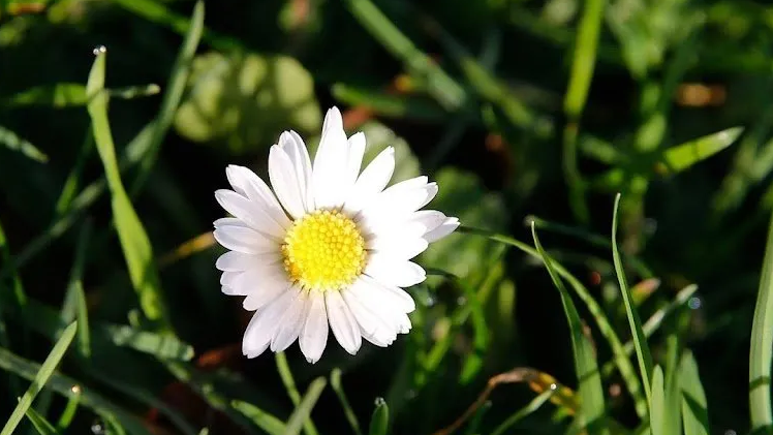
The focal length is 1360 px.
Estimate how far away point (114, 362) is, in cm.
13.9
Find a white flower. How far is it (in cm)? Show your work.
Position in the image: (326, 243)
Edges: (253, 355), (387, 148)
Apparent span = √((387 − 253)² + (355 − 148)²) = 247 px
Physical span ≈ 2.3 cm
Depth = focal length × physical span / apparent span = 1360 × 2.3 / 247 = 12.7 cm
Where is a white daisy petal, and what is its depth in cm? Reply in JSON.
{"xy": [331, 162], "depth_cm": 12.5}
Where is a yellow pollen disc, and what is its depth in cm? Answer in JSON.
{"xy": [323, 251], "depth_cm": 12.5}
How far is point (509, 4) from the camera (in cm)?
16.8
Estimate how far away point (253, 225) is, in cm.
12.4
